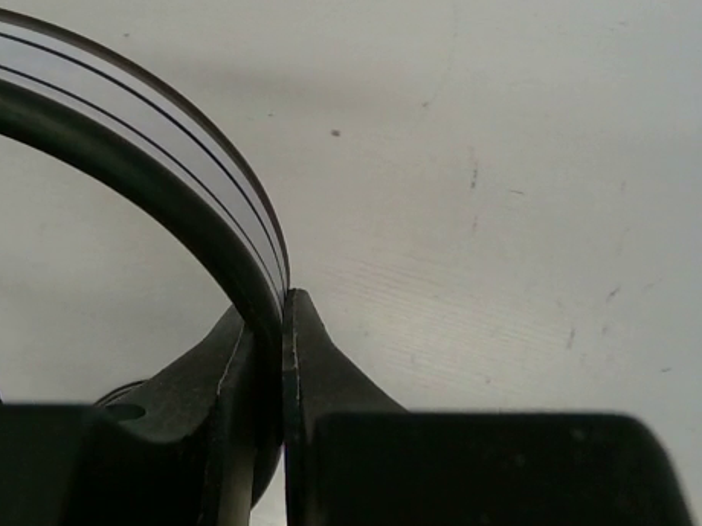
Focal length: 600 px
* **depth of the dark headband located at (179, 137):** 4.2in.
* **the surface at (78, 247) observed depth:** 18.5in.
* **camera range to the surface at (249, 83):** 19.1in.
* **the surface at (249, 8) distance from the dark headband located at (179, 137):** 17.3in.
* **farther from lens, the surface at (249, 8) or the surface at (16, 420):** The surface at (249, 8).
* **camera depth of the surface at (267, 34):** 19.3in.
* **camera-to-surface at (70, 311) distance:** 18.1in.
* **the surface at (692, 250) camera range:** 17.3in.
